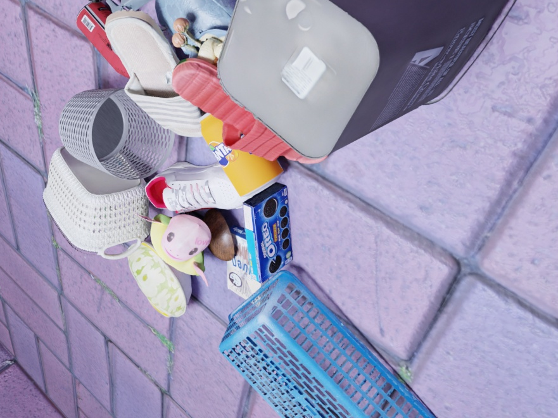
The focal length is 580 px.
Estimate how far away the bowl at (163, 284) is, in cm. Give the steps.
Edges: (127, 257), (186, 304)
True size across the view ~ 16.5 cm
Size in the image = sqrt((186 - 127)**2 + (304 - 257)**2) = 75 px
Distance from the camera = focal length * true size / size in the image = 580 * 16.5 / 75 = 127.6 cm
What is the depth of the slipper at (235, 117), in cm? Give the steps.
Edges: (185, 59), (311, 163)
True size across the view ~ 22.5 cm
Size in the image = sqrt((311 - 185)**2 + (163 - 59)**2) = 163 px
Distance from the camera = focal length * true size / size in the image = 580 * 22.5 / 163 = 80.1 cm
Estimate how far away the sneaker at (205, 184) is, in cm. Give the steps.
Edges: (145, 187), (266, 187)
True size across the view ~ 21.0 cm
Size in the image = 266 - 145 = 121 px
Distance from the camera = focal length * true size / size in the image = 580 * 21.0 / 121 = 100.7 cm
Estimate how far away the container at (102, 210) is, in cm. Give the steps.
Edges: (43, 190), (148, 233)
True size across the view ~ 23.0 cm
Size in the image = sqrt((148 - 43)**2 + (233 - 190)**2) = 113 px
Distance from the camera = focal length * true size / size in the image = 580 * 23.0 / 113 = 118.1 cm
